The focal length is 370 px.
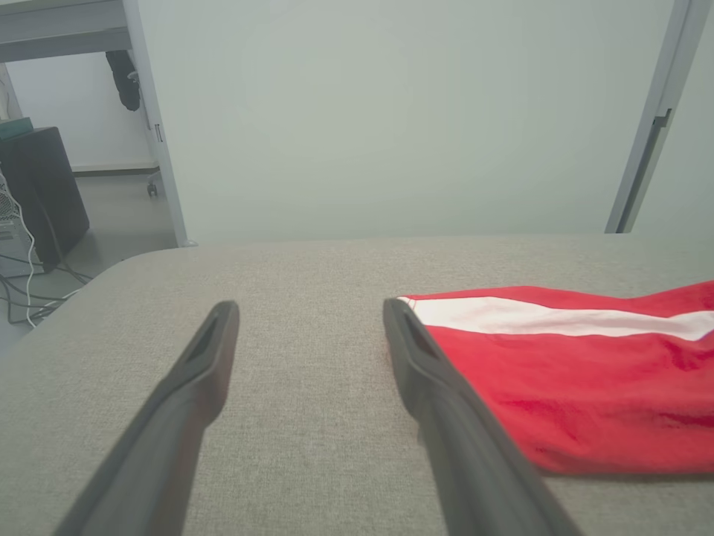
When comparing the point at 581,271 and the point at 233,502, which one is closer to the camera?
the point at 233,502

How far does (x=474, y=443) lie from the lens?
0.066 metres

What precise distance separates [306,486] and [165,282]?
301 millimetres

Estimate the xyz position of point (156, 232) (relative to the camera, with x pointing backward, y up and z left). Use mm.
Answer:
(-1769, 177, 1019)

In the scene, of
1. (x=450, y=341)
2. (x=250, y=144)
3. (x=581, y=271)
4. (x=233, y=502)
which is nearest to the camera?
(x=233, y=502)

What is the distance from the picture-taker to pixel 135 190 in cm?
229.5

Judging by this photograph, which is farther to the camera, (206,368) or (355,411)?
(355,411)

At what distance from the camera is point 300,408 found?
257 mm

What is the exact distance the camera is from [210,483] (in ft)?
0.695

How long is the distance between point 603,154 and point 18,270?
1.881 metres

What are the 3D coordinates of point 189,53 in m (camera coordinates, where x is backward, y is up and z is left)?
(-0.595, 0.372, 0.289)

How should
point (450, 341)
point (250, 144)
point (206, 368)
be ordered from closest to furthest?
point (206, 368)
point (450, 341)
point (250, 144)

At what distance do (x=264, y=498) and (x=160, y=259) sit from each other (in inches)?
14.52

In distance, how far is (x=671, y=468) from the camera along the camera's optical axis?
0.701 ft

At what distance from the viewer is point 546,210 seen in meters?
0.812

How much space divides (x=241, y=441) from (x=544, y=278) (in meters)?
0.332

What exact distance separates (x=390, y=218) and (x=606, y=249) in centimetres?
40.3

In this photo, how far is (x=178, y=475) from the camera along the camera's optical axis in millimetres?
61

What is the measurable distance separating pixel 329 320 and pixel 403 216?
0.495 m

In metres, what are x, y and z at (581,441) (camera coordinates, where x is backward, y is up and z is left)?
(-0.219, -0.098, -0.125)

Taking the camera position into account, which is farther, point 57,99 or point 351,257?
point 57,99

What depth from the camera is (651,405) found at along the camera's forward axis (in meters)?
0.233

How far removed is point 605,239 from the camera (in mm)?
507
